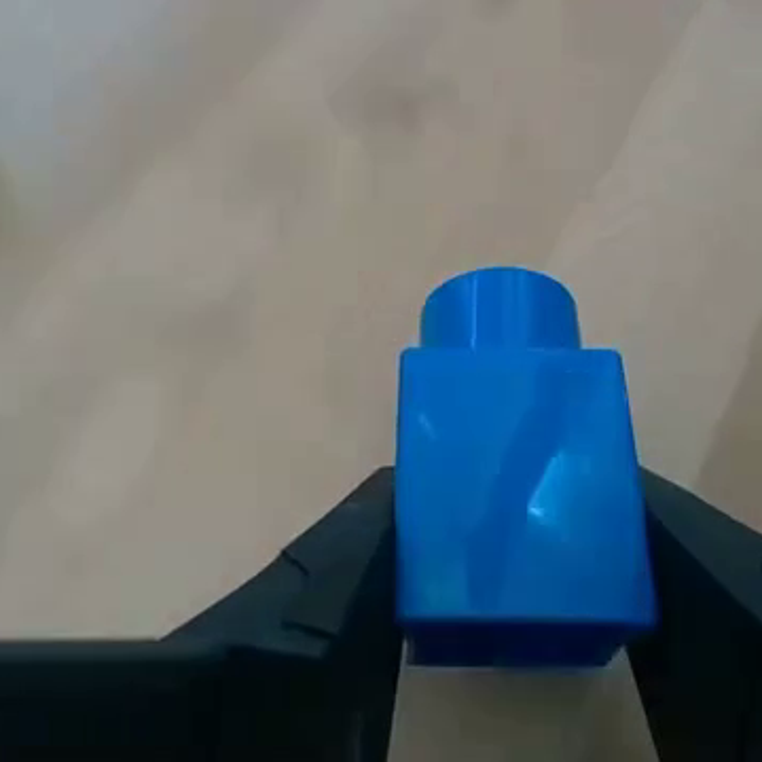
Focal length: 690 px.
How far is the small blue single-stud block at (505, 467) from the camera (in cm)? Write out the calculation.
Physical size ≈ 3.1 cm
Edges: (397, 470), (639, 464)
Size in the image = sqrt((639 - 397)^2 + (470 - 464)^2) = 242 px
Distance from the camera = focal length * physical size / size in the image = 690 * 3.1 / 242 = 8.8 cm
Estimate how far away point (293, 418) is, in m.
0.133
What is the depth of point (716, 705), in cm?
6.6
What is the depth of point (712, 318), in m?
0.144
